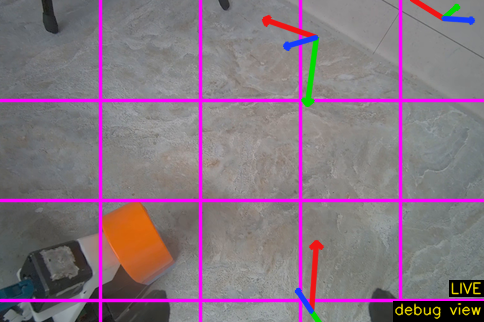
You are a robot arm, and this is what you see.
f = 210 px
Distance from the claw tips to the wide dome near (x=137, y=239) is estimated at 6.1in.
